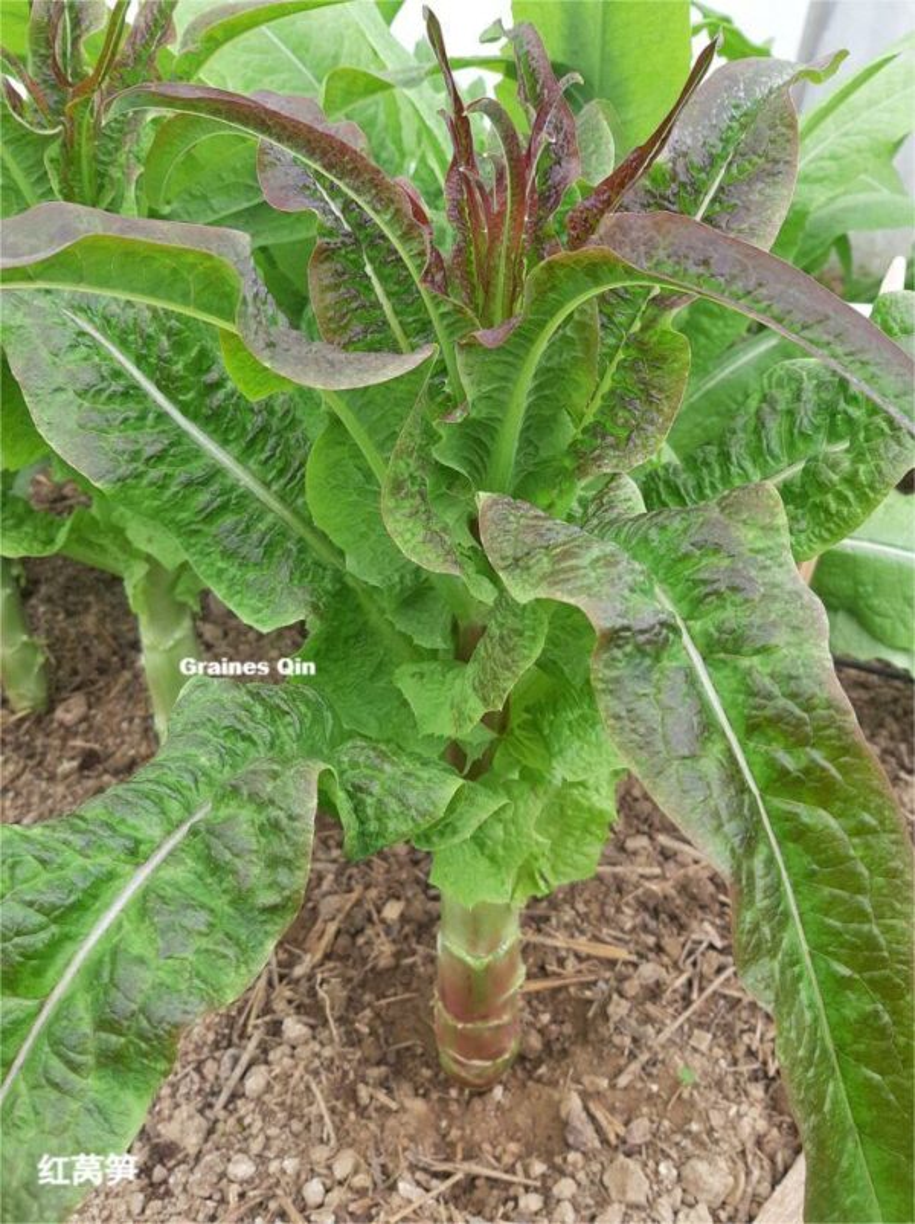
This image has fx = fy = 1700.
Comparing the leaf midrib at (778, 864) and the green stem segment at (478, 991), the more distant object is the green stem segment.
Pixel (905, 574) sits 105.5 cm from the camera.
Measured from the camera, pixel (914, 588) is 105.2 cm away.
